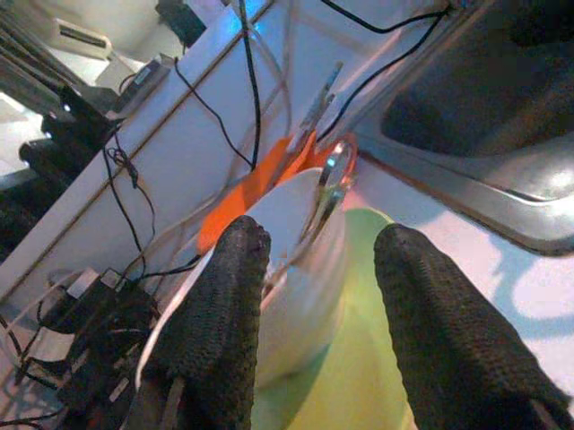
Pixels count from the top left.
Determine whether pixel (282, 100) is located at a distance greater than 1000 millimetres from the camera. no
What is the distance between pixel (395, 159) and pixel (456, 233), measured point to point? approximately 133 millimetres
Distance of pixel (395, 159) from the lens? approximately 318 millimetres
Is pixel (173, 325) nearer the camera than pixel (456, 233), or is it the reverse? pixel (173, 325)
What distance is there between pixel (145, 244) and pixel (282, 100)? approximately 334 millimetres
